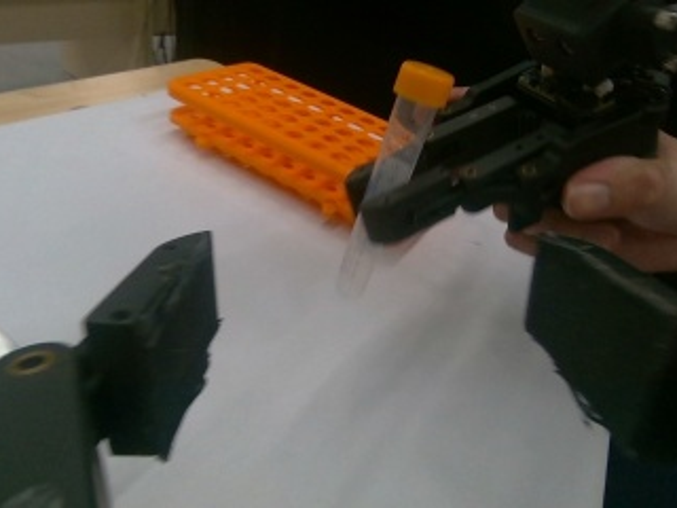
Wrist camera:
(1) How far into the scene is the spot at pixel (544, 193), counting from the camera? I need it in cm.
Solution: 20 cm.
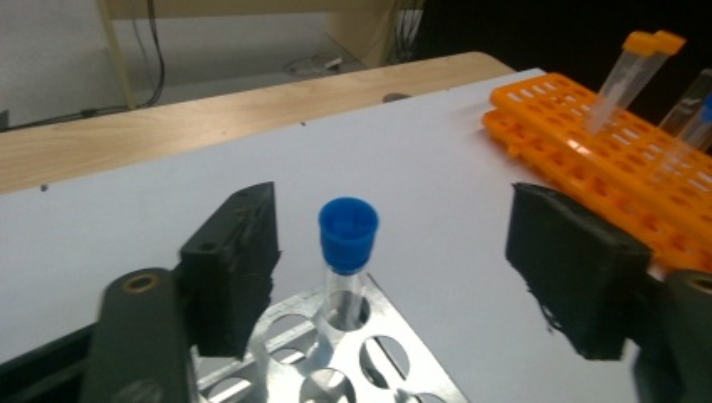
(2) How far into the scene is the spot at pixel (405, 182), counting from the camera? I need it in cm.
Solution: 31 cm.
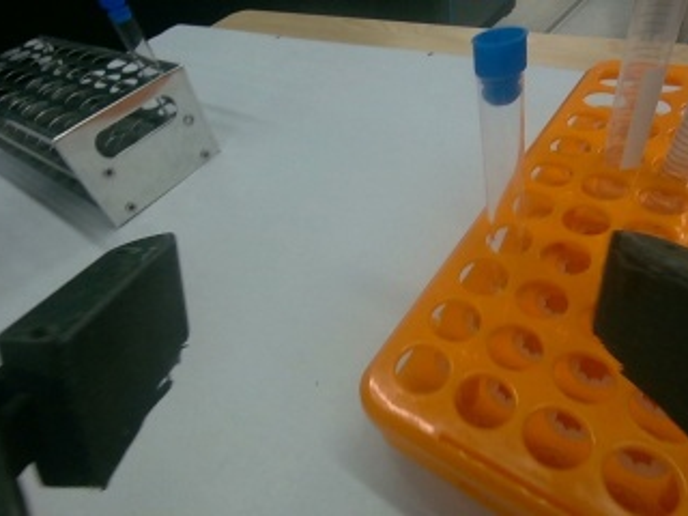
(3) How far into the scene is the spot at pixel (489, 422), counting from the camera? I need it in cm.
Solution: 14 cm.
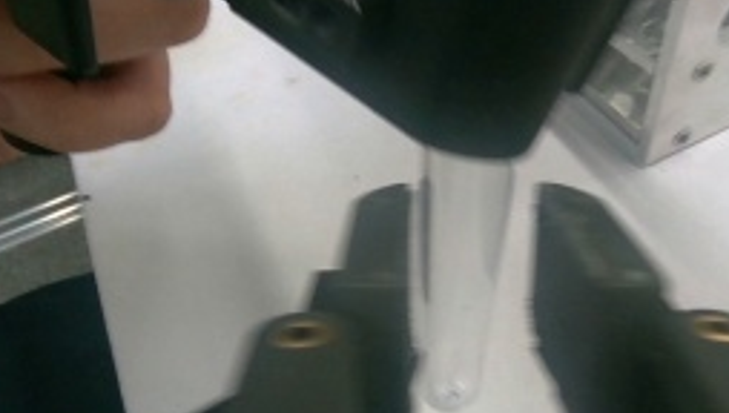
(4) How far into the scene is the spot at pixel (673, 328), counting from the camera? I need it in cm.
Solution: 7 cm.
